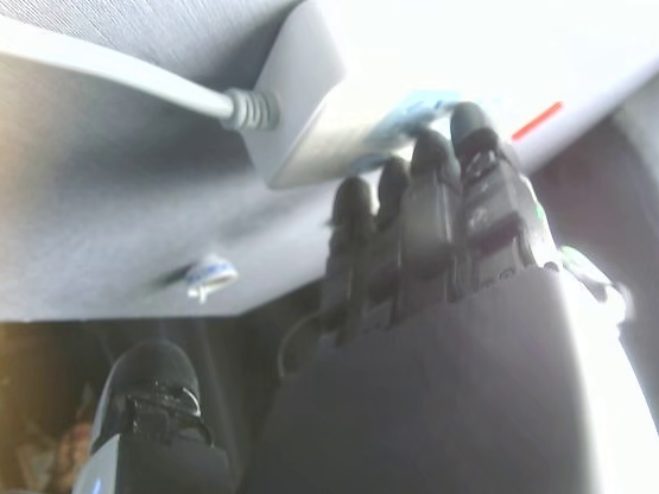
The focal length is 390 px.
Query: is the camera less than 20 cm away from pixel x=143, y=113
Write 1 for yes and 0 for no.
Result: 1
Query: What's the straight distance from pixel x=132, y=179 over to pixel x=23, y=87 (centimeters)? Roughly is fine.
Result: 7 cm
Query: Are the camera and pixel x=132, y=179 separated by more than 7.6 cm? Write 1 for yes and 0 for no.
Result: 1
Query: Give the depth of pixel x=166, y=220 relative to the camera. Answer in centimeters. Roughly is fine.
Result: 23 cm
Query: depth of pixel x=23, y=87
Answer in centimeters. Roughly is fine.
Result: 11 cm
Query: Which of these is closer to the viewer: pixel x=309, y=37 or pixel x=203, y=185?
Result: Pixel x=309, y=37
Query: Pixel x=178, y=185 is how far from the camera (centimeters)? Roughly is fine.
Result: 20 cm
